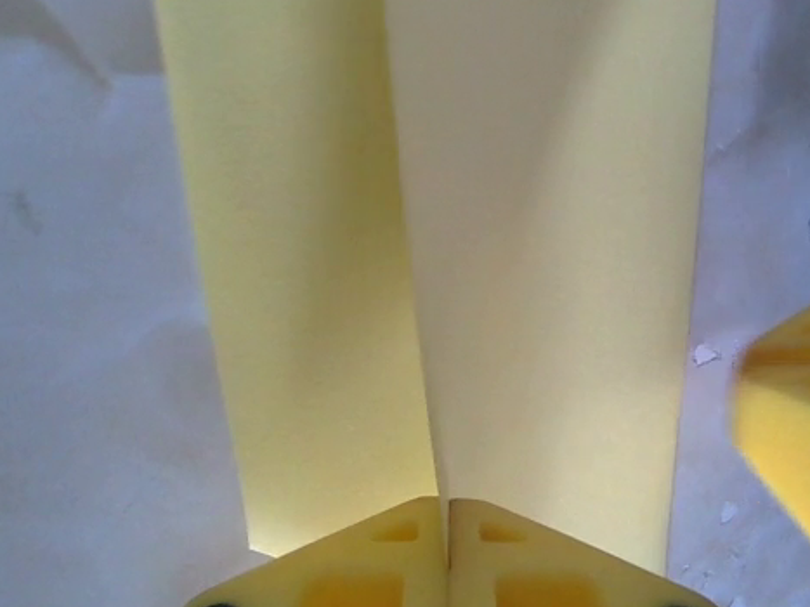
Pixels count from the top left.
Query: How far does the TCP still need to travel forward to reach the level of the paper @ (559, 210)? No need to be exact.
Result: Roughly 4 centimetres ahead of the tips.
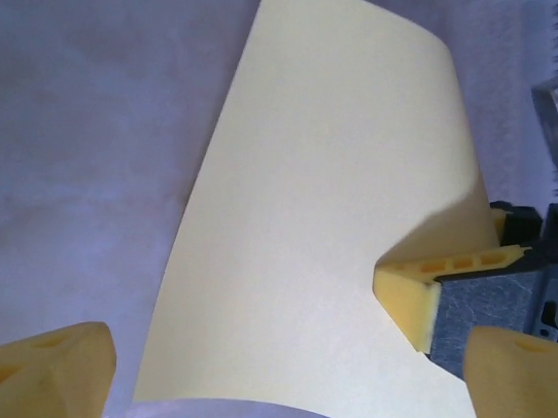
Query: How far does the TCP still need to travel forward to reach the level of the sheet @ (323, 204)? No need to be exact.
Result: Roughly 10 centimetres ahead of the tips.
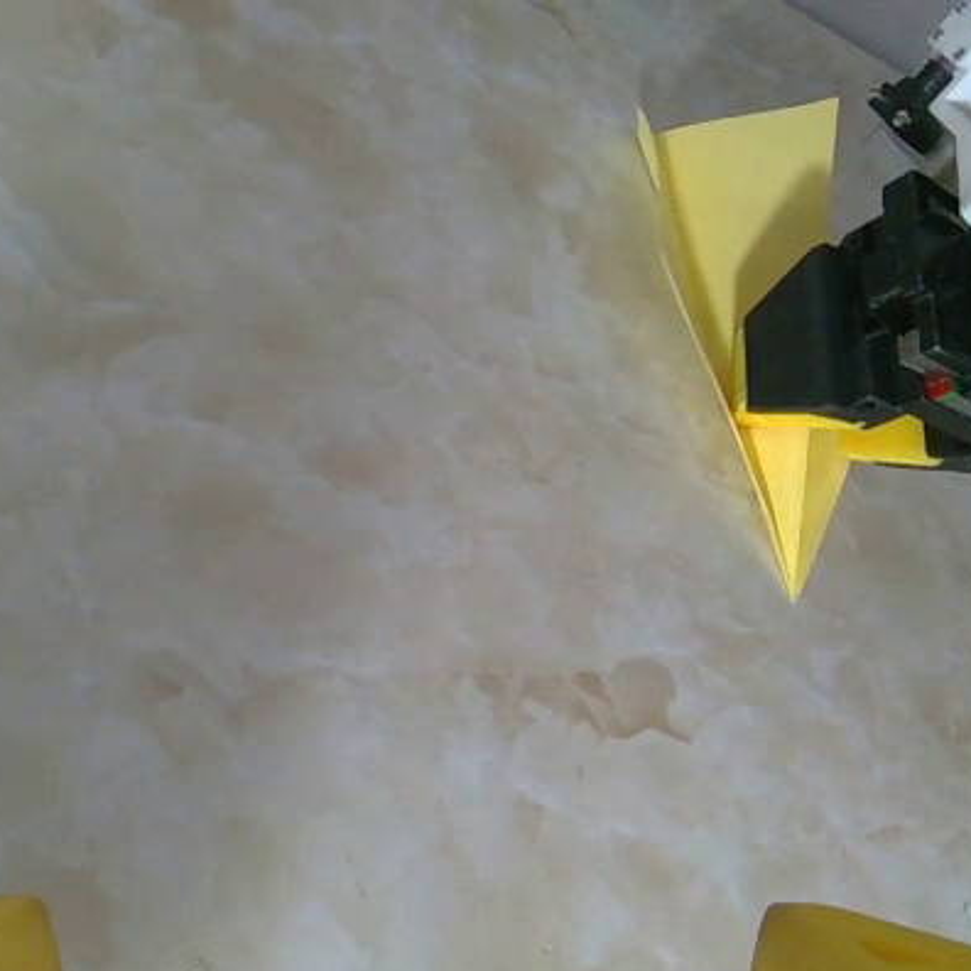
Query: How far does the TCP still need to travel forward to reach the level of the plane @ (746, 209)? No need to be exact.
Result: Roughly 34 centimetres ahead of the tips.
